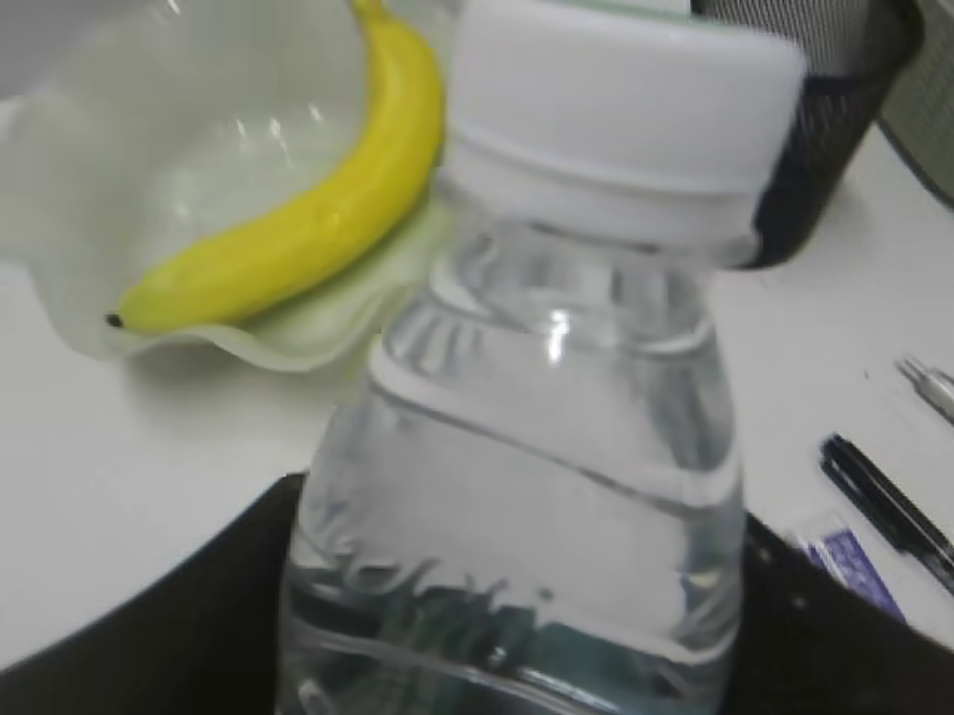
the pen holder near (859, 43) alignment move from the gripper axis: 5 in to the right / 3 in up
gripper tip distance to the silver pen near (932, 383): 10 in
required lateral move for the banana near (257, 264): Left
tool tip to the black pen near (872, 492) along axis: 5 in
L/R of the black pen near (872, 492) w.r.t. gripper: Right
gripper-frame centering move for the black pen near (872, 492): 5 in to the right / 3 in down
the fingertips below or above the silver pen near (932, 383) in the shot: Below
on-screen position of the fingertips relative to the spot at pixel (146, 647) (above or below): Above
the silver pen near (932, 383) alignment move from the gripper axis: 7 in to the right / 2 in down
